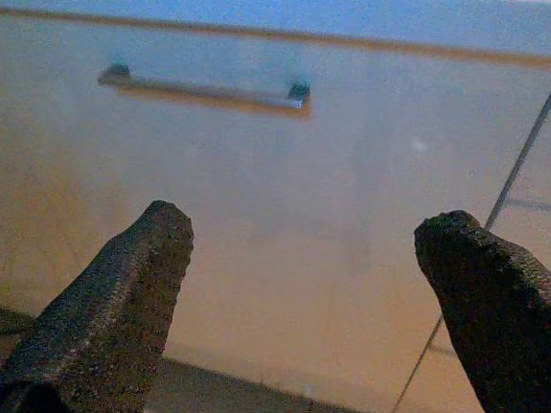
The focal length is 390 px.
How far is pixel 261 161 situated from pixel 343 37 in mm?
147

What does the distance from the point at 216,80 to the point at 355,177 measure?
157mm

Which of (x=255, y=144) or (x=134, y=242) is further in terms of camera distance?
(x=255, y=144)

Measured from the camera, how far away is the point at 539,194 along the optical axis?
12.78 inches

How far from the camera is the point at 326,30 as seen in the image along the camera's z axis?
0.281 metres

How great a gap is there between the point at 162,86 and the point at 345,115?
0.168m

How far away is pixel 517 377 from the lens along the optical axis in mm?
69

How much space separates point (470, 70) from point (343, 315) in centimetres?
34.4

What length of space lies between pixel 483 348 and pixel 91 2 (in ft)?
1.227

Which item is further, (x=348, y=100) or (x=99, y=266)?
(x=348, y=100)

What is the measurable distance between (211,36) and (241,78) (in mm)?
41

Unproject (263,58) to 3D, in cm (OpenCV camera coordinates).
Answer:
(-1.1, -12.2, 31.6)

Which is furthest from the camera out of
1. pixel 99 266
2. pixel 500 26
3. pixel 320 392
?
pixel 320 392

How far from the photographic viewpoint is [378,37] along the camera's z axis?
10.77 inches

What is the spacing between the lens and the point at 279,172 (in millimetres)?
390

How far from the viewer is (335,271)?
1.516 ft

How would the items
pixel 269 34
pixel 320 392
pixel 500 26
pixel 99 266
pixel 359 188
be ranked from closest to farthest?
pixel 99 266, pixel 500 26, pixel 269 34, pixel 359 188, pixel 320 392

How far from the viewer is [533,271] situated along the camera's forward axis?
2.76 inches

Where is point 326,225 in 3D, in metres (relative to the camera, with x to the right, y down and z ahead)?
(0.054, 0.020, 0.418)

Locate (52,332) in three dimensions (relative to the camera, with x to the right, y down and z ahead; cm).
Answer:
(-3.3, 1.9, 5.8)

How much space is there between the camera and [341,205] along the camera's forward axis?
394 mm

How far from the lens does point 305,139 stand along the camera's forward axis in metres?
0.356
